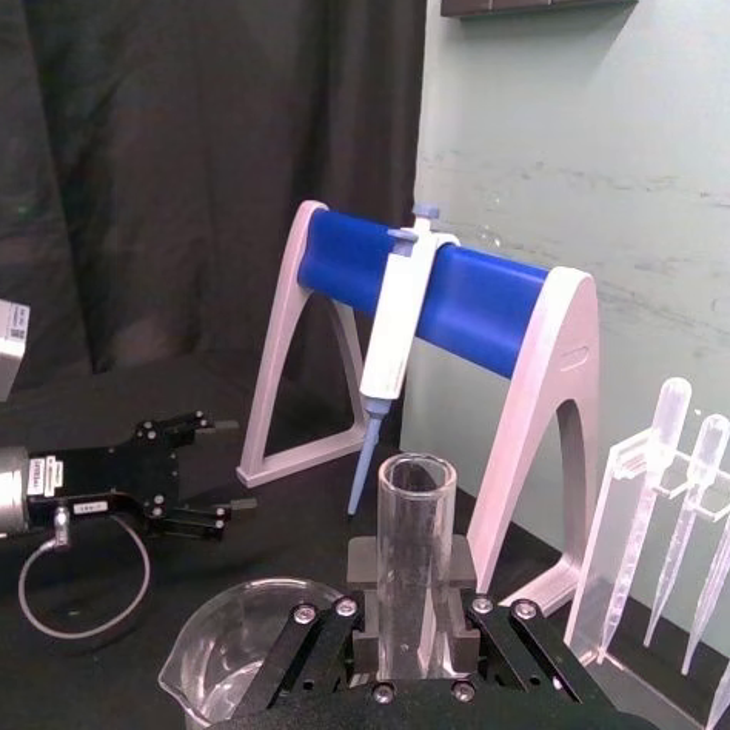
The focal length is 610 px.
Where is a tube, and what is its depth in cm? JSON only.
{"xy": [410, 472], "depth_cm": 14.4}
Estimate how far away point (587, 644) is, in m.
0.407
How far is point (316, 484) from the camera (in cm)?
63.0
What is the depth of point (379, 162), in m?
0.892
